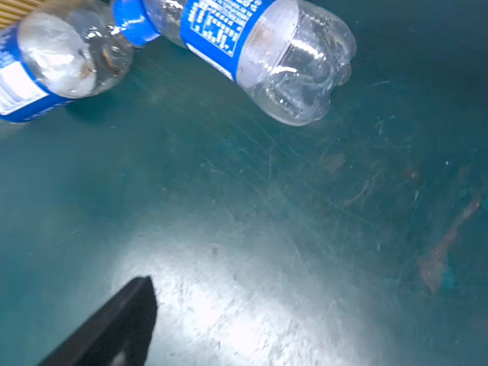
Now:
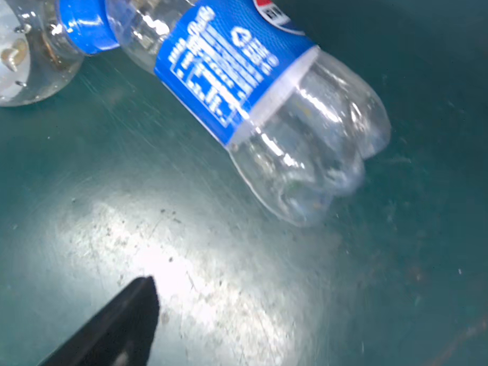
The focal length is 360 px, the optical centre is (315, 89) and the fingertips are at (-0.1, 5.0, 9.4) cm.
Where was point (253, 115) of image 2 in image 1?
[249, 39]
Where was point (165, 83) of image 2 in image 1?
[189, 43]
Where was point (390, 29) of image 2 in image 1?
out of view
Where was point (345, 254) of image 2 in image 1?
[350, 168]
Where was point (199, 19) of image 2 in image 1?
out of view
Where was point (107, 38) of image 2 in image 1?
[149, 29]
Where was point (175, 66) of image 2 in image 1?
[193, 23]
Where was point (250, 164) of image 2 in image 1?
[252, 78]
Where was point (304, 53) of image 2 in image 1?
out of view
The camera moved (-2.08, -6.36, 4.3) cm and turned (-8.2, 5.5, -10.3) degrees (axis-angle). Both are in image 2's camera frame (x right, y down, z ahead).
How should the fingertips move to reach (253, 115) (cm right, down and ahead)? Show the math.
In image 1: (249, 39)
Lens distortion: small
Corrected for the turn = (249, 39) rotated by (8.2, -5.5, 10.3) degrees = (225, -31)
Disparity in y = -31 - 115 = -146 px
Pixels from centre = -31 - 89 = -120 px
Depth = (focal length * move down - pixels from centre * move ahead) / disparity = (360 * (-6.36) - (-120) * 4.3) / (-146) = (-2289.6 - (-516)) / (-146) = -1773.6 / (-146) = 12.1 cm
Right of the camera = (x - centre x) * depth / focal length = (253 - 315) * 12.1 / 360 = -2.1 cm
Down from the camera = (y - centre y) * depth / focal length = (115 - 89) * 12.1 / 360 = 0.9 cm
Offset = (right, down, depth) - fingertips = (-2.1, 0.9, 12.1) - (-0.1, 5.0, 9.4) = (-2.0, -4.1, 2.7) cm
Between the fingers? no
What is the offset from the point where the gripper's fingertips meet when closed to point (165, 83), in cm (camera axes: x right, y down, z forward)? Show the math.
In image 1: (189, 43)
Lens distortion: small
Corrected for the turn = (189, 43) rotated by (8.2, -5.5, 10.3) degrees = (160, -40)
Disparity in y = -40 - 83 = -123 px
Pixels from centre = -40 - 89 = -129 px
Depth = (focal length * move down - pixels from centre * move ahead) / disparity = (360 * (-6.36) - (-129) * 4.3) / (-123) = (-2289.6 - (-554.7)) / (-123) = -1734.9 / (-123) = 14.1 cm
Right of the camera = (x - centre x) * depth / focal length = (165 - 315) * 14.1 / 360 = -5.9 cm
Down from the camera = (y - centre y) * depth / focal length = (83 - 89) * 14.1 / 360 = -0.2 cm
Offset = (right, down, depth) - fingertips = (-5.9, -0.2, 14.1) - (-0.1, 5.0, 9.4) = (-5.8, -5.2, 4.7) cm
Between the fingers? no
